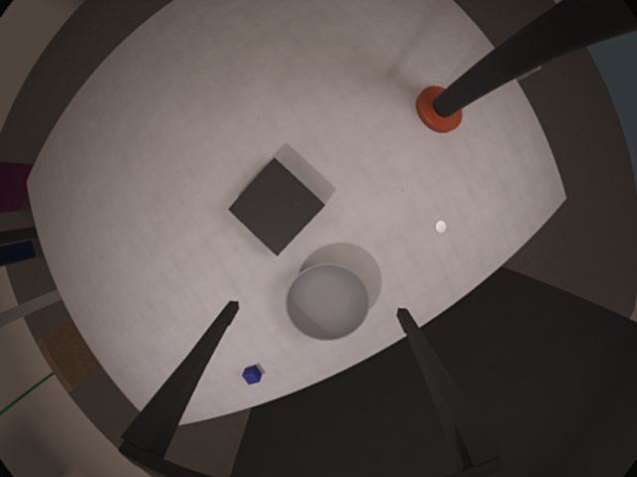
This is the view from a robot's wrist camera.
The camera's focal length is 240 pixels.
In the actual world, the cube near 252,375 is how far from the bowl near 327,302? In centimetres, please. Number only.

21.0

What's the distance to the spot at 110,185 from the camera position? In centimetres, please. Number only.

37.7

Can you tell how far the spot at 232,118 is from the camera? In centimetres, please. Number only.

36.4

The coin near 440,227 — depth? In centimetres, please. Number only.

38.6

distance from camera to the cube near 252,375? In centimetres, please. Number only.

40.0

